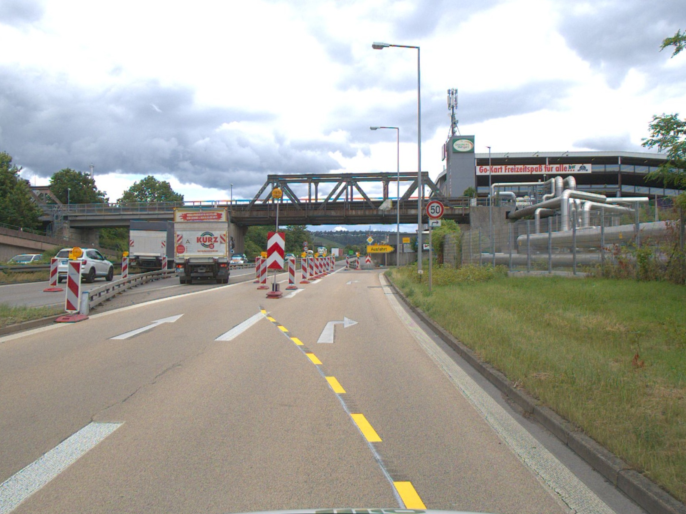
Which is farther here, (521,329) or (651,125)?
(651,125)

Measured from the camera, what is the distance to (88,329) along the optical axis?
44.7ft

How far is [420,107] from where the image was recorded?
112ft

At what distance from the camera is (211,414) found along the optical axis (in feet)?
21.8

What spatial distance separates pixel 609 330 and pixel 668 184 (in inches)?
215

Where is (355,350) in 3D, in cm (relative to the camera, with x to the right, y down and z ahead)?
(20, 144, 1115)

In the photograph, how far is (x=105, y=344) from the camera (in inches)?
451

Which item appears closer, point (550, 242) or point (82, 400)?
point (82, 400)

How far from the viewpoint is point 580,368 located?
26.0ft

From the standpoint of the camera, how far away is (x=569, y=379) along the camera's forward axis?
23.6ft

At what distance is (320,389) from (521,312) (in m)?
8.47

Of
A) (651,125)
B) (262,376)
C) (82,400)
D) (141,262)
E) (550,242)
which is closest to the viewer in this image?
(82,400)

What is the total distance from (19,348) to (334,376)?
214 inches

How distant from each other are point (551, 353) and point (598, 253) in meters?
16.7

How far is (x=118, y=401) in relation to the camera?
7085mm

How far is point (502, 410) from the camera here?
6969 millimetres

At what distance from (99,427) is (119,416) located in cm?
38

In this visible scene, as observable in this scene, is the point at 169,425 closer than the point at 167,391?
Yes

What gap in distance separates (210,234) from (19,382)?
2458cm

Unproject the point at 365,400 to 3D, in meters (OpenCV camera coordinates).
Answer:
(0.23, 1.45, 7.37)

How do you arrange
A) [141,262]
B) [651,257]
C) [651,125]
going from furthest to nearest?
[141,262]
[651,257]
[651,125]

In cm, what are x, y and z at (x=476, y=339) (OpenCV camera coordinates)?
(208, 123, 1083)

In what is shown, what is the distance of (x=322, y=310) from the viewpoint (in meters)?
18.7
